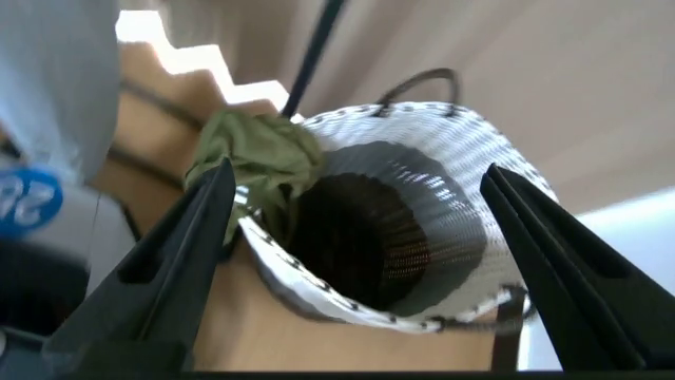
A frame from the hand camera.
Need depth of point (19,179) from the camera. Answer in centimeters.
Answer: About 47.1 centimeters
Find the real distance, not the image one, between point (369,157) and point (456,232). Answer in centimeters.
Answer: About 23.8 centimeters
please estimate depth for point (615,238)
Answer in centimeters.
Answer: About 79.3 centimeters
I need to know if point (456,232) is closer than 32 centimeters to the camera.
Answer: No
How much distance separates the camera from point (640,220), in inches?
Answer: About 29.6 inches
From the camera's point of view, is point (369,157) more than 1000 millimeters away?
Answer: No
